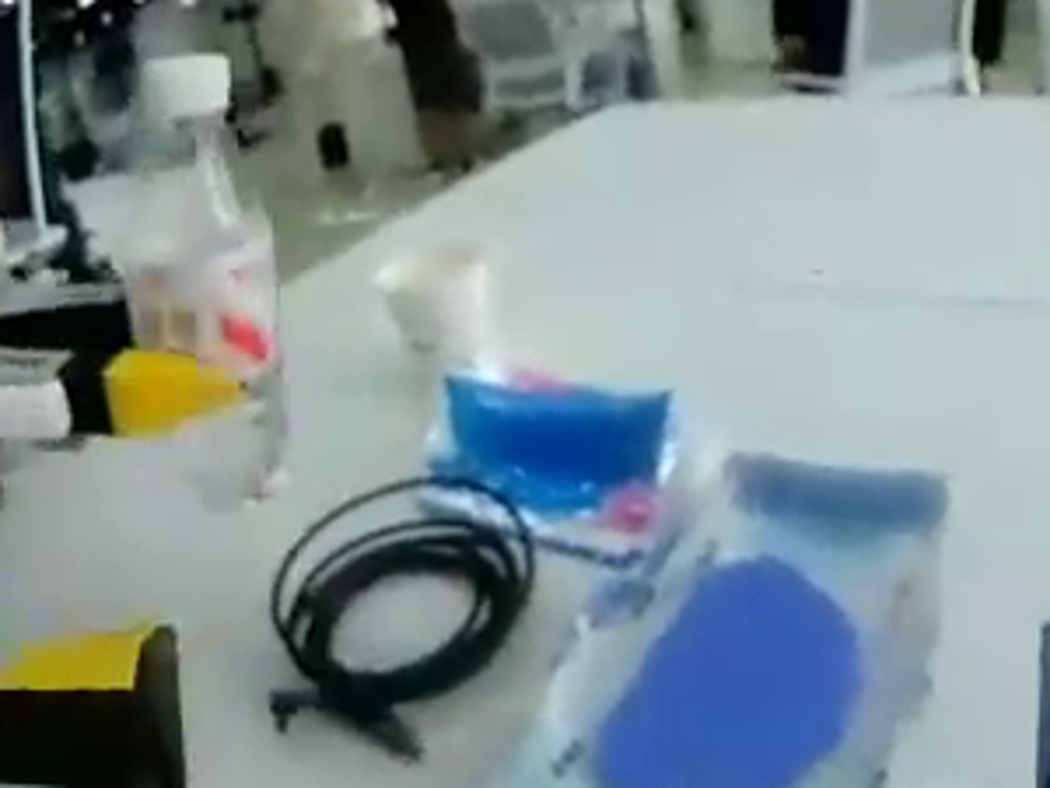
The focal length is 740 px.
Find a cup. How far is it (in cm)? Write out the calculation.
Pixel: (435, 288)
Opposite edges: (391, 308), (489, 302)
Apparent span = √((489 - 391)² + (308 - 302)²) = 98 px
Physical span ≈ 5.8 cm
Distance = focal length × physical span / apparent span = 740 × 5.8 / 98 = 43.8 cm
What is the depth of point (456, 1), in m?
2.844
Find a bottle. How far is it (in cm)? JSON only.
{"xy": [194, 264], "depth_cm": 22.7}
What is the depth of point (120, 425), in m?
0.216
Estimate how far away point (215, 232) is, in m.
0.234
